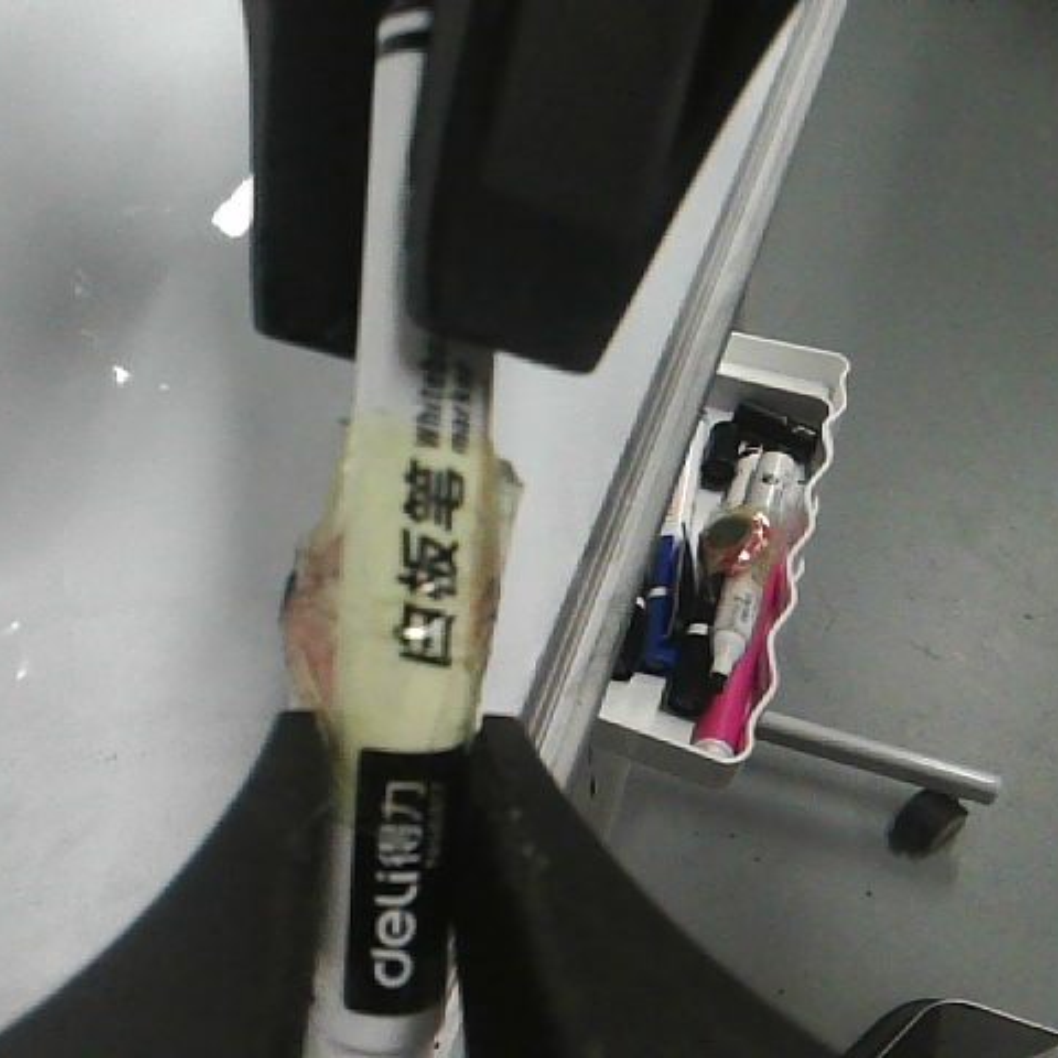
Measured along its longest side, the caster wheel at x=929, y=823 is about 7.3 cm.
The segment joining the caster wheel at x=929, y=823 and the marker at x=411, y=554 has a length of 110.3 cm.
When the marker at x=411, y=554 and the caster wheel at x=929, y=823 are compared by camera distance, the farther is the caster wheel.
